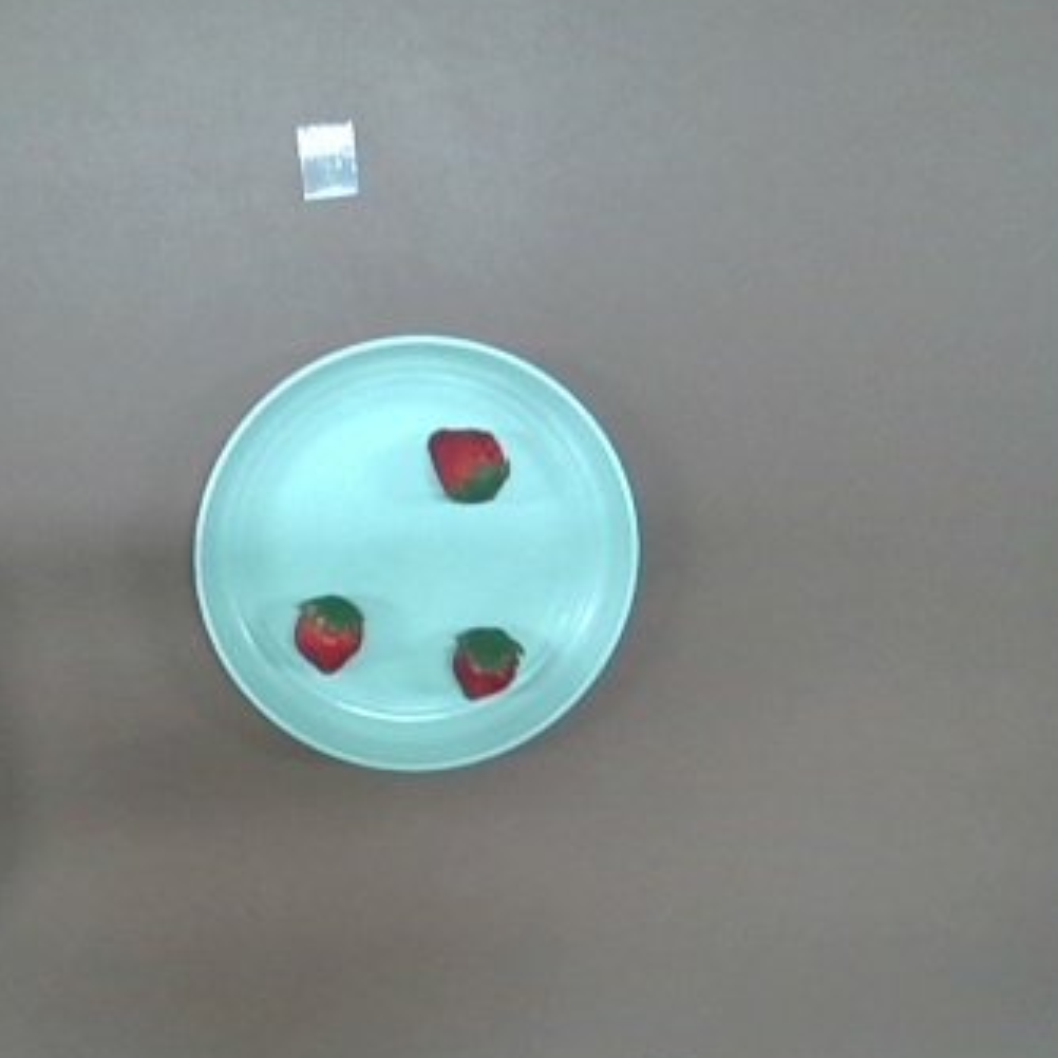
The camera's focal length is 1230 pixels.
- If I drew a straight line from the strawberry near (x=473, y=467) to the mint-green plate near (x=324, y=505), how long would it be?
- I get 7.3 centimeters.
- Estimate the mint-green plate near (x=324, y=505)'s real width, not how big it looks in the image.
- Roughly 19.9 centimeters.
